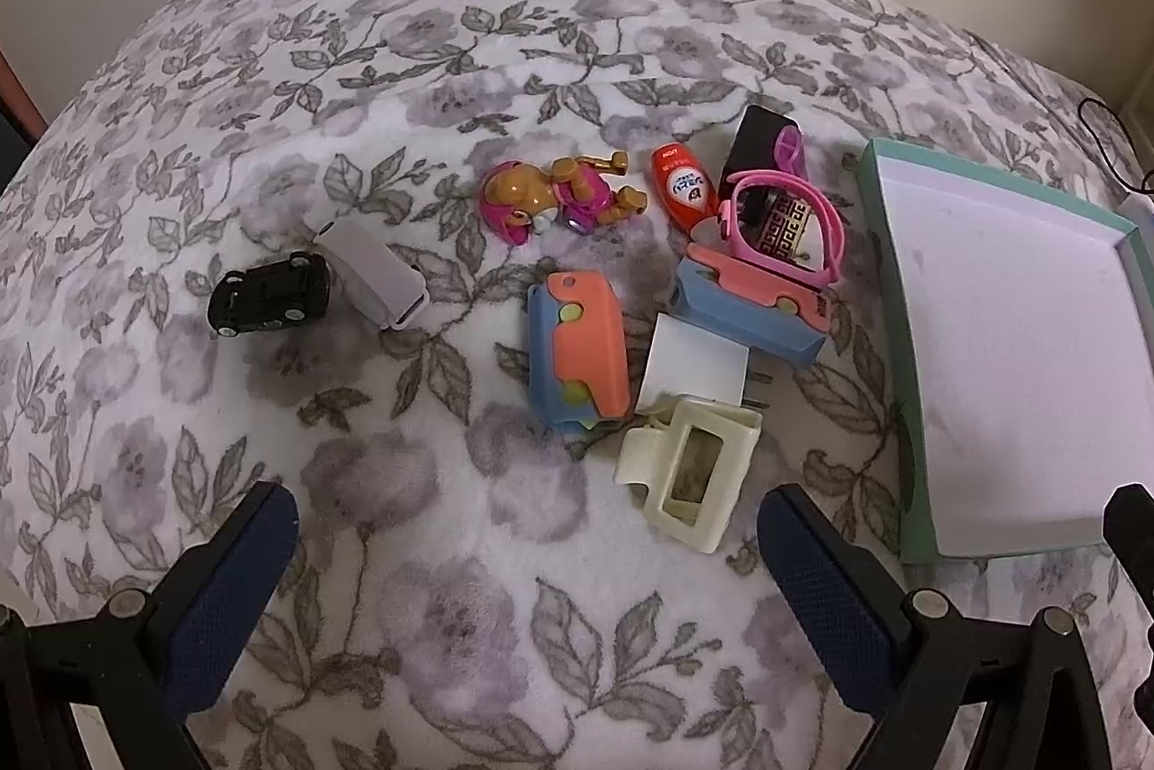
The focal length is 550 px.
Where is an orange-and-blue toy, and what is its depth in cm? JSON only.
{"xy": [578, 381], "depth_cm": 22.2}
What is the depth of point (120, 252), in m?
0.320
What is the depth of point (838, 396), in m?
0.225
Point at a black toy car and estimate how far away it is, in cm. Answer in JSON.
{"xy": [288, 293], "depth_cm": 25.0}
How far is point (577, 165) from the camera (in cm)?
23.4
